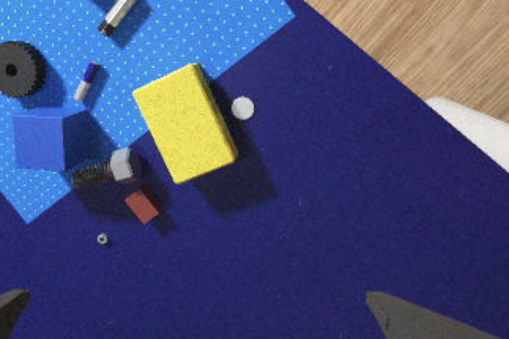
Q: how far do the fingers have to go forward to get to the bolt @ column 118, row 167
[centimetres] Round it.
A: Around 29 cm forward.
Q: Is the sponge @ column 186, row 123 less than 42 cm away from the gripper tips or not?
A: yes
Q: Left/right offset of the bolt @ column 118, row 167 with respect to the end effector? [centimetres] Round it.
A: Maybe 8 cm left.
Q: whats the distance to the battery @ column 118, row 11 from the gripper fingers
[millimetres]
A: 332 mm from the fingertips.
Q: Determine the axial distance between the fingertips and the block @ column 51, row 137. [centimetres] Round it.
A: Roughly 28 cm.
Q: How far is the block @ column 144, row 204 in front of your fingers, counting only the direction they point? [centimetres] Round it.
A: Close to 31 cm.
